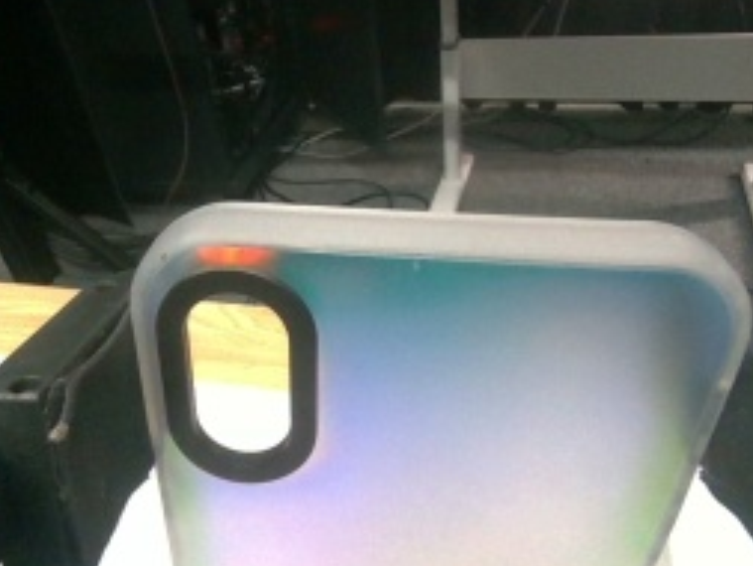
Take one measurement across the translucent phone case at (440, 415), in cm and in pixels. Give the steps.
Real span ≈ 6.7 cm
Endpoints: (147, 415), (718, 415)
Span in the image = 718 − 147 = 571 px
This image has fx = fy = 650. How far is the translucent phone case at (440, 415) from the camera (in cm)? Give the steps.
Depth = focal length × real span ÷ span in the image = 650 × 6.7 ÷ 571 = 7.6 cm
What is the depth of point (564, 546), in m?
0.084
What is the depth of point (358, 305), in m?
0.070
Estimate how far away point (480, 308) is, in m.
0.069
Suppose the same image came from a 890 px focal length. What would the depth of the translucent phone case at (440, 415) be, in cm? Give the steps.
Depth = focal length × real span ÷ span in the image = 890 × 6.7 ÷ 571 = 10.4 cm
